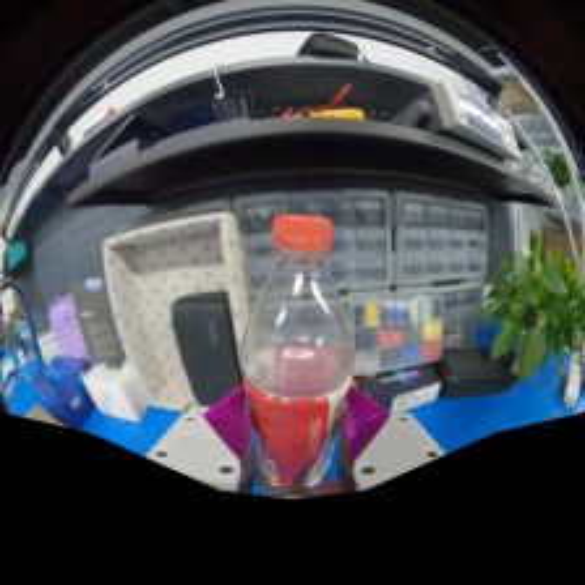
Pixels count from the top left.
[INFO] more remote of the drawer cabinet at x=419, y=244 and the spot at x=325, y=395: the drawer cabinet at x=419, y=244
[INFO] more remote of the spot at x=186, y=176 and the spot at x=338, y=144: the spot at x=186, y=176
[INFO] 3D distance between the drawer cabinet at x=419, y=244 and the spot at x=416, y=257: 2.6 cm
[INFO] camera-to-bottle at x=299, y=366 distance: 8.9 cm
